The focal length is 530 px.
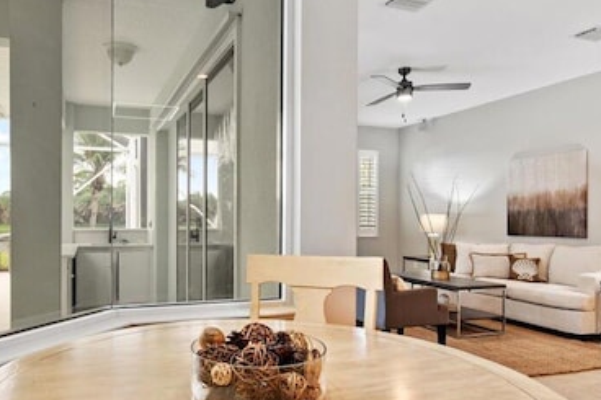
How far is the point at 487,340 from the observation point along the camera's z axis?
196 inches

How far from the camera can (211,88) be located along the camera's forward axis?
312cm

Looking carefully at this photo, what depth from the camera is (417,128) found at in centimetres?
859

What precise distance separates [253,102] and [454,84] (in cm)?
371

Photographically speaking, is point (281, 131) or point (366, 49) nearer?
point (281, 131)

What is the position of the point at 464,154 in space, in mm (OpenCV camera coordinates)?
(2240, -612, 7765)

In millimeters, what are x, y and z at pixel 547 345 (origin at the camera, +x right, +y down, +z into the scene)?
(2128, 1278, 4814)

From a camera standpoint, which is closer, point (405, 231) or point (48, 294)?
point (48, 294)

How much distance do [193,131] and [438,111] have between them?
5368mm

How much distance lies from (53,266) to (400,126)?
743 centimetres

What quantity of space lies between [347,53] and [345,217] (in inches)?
31.3

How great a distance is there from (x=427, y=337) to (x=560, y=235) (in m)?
2.29

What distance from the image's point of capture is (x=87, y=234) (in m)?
2.17

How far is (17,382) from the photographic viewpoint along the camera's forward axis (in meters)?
0.94

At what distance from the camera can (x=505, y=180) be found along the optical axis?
7138 millimetres

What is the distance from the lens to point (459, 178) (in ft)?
25.8

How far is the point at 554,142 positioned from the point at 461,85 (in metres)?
1.71

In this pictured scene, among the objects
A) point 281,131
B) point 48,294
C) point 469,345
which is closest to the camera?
point 48,294

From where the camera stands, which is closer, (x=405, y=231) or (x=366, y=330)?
(x=366, y=330)

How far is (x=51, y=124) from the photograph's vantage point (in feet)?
6.68

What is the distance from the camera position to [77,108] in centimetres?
215

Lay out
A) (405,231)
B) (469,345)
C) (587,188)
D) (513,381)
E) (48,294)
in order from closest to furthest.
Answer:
(513,381) < (48,294) < (469,345) < (587,188) < (405,231)

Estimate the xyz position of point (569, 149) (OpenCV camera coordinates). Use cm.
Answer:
(292, -53, 629)
